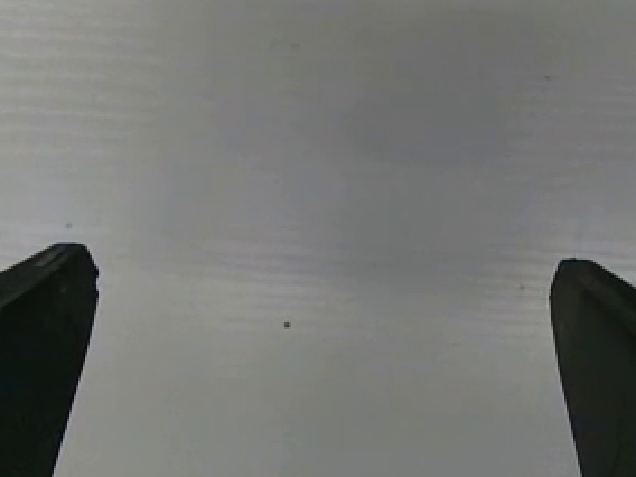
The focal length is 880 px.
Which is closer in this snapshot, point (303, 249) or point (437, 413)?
point (303, 249)

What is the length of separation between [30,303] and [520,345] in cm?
21.0

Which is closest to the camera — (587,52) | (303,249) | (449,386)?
(587,52)

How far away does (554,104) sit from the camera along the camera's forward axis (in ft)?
0.886

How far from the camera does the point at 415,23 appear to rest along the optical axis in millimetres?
259

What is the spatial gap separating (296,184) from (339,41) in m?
0.047

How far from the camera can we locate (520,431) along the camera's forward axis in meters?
0.314

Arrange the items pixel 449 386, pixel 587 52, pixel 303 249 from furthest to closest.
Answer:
pixel 449 386
pixel 303 249
pixel 587 52

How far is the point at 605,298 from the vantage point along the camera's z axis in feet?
0.387

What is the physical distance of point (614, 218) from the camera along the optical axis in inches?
11.24

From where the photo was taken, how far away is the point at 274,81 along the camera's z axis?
26.4 cm

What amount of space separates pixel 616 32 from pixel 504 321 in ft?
0.333

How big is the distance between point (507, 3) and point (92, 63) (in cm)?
12.5

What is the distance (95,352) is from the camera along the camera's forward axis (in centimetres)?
29.4

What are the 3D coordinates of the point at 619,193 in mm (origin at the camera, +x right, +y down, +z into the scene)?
(98, -15, 282)

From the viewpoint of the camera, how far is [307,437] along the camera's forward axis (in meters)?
0.311

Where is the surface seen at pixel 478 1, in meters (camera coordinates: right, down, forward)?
(0.048, -0.071, 0.257)

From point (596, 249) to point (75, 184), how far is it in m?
0.169

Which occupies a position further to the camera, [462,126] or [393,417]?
[393,417]

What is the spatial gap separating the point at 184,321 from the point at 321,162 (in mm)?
70

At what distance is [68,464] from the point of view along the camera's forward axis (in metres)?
0.310

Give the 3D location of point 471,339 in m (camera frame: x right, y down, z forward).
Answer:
(0.052, 0.034, 0.299)

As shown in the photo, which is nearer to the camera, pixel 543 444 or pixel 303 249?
pixel 303 249
